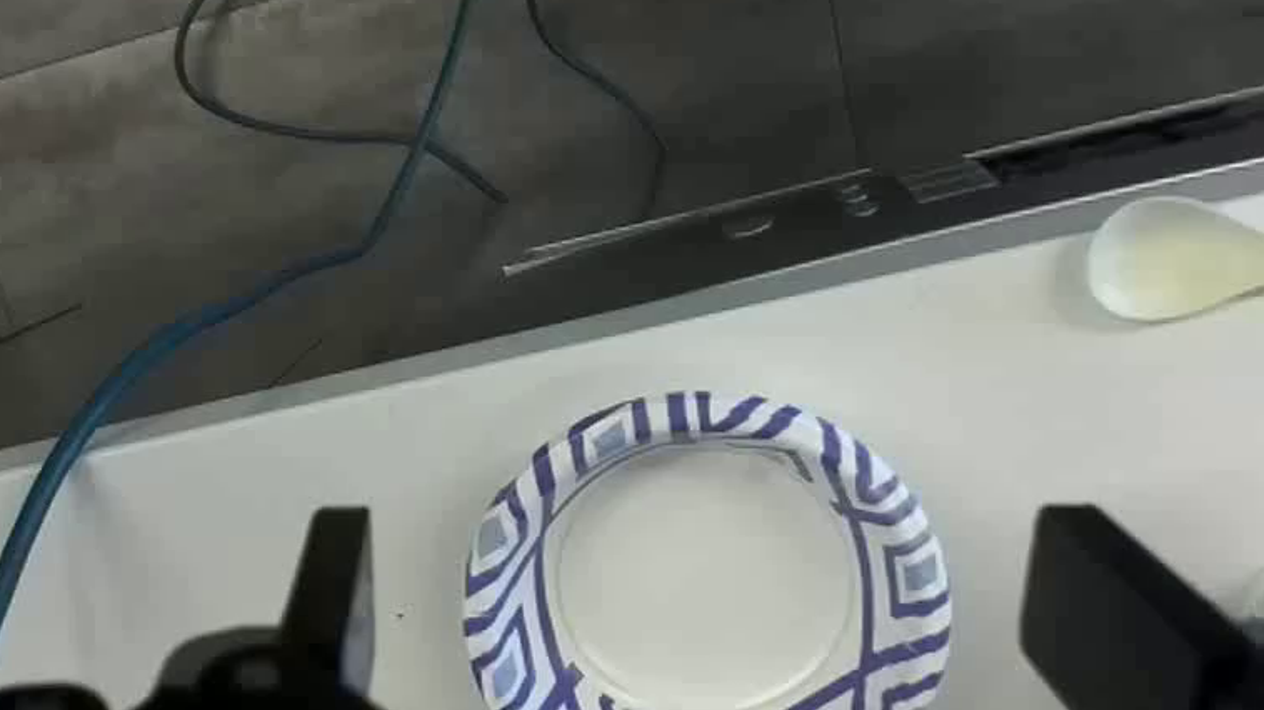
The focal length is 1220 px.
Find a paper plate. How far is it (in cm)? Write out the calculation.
Pixel: (709, 584)
Opposite edges: (463, 619), (947, 590)
Size in the image = √((947 − 463)² + (619 − 590)²) = 485 px
Real size ≈ 15.0 cm
Distance = focal length × real size ÷ size in the image = 1220 × 15.0 ÷ 485 = 37.7 cm
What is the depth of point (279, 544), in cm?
44.1
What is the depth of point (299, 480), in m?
0.43
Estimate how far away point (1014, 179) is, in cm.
44.3
